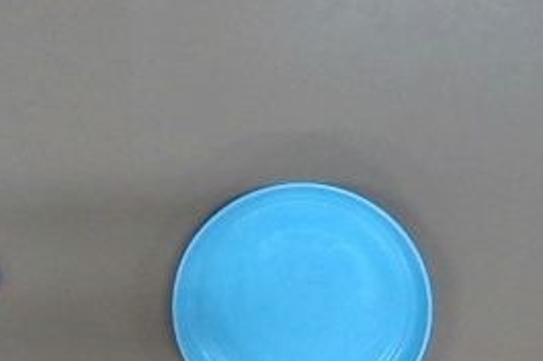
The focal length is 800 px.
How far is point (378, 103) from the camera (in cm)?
60.0
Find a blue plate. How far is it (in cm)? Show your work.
Position in the image: (302, 300)
Edges: (175, 307), (431, 307)
Size in the image = 431 - 175 = 256 px
True size ≈ 19.5 cm
Distance from the camera = focal length × true size / size in the image = 800 × 19.5 / 256 = 60.9 cm
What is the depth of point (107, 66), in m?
0.607
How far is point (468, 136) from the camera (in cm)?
60.0
